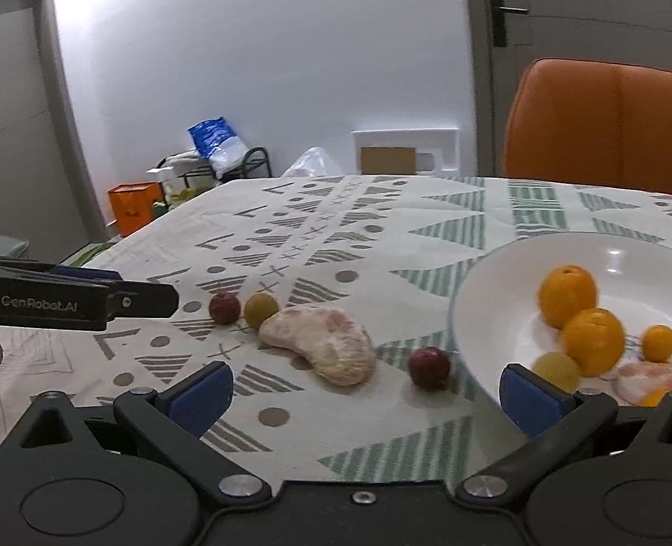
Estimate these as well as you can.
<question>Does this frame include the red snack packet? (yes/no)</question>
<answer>No</answer>
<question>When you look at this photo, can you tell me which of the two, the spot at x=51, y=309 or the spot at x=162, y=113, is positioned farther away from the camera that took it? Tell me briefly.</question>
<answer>the spot at x=162, y=113</answer>
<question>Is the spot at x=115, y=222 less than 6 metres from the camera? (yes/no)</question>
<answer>Yes</answer>
